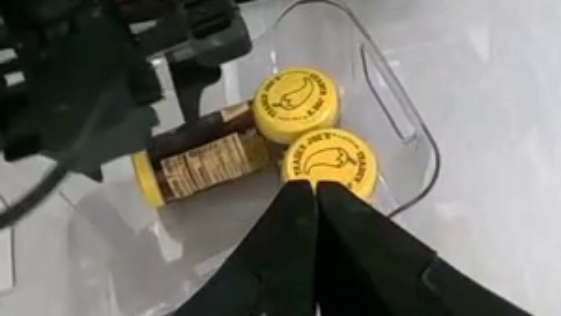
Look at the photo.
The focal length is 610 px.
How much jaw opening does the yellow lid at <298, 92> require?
2 inches

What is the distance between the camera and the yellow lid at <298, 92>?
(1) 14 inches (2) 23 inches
(1)

